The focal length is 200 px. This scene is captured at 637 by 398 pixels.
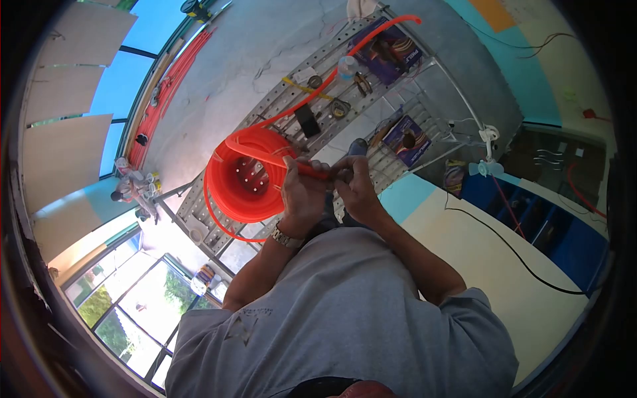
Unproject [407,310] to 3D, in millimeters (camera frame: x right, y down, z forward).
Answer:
(114, 130, 200)

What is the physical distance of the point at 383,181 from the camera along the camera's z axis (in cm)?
136.5

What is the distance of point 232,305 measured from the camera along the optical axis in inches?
14.97

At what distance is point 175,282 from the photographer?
131.98 inches

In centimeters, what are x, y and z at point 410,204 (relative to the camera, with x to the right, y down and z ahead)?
(87.2, 2.1, 165.3)

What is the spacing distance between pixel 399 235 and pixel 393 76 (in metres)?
0.733

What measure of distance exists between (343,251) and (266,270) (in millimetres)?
162

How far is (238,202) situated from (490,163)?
1.310m

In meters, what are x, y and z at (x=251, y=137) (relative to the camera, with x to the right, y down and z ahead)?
(-0.247, -0.266, 0.774)

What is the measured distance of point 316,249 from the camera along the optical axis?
397 mm

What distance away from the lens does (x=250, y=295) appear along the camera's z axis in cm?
38.8

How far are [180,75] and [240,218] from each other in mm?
3211

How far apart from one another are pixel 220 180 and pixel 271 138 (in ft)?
0.914

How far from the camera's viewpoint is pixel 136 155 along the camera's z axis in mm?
2709

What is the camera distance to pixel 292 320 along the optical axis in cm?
22.2

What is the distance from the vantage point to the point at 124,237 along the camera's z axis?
9.265 ft

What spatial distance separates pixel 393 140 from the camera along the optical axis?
1188mm
